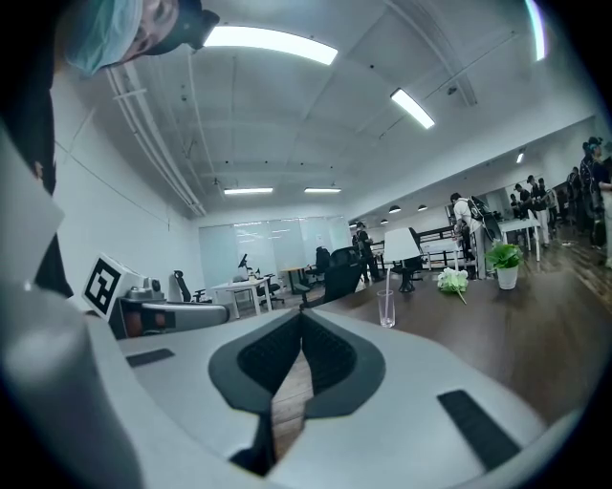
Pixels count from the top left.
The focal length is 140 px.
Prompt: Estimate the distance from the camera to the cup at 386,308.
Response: 0.47 m.

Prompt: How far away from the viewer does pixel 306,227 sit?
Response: 5.13 m.

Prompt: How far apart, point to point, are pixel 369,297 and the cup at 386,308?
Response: 0.37 m.

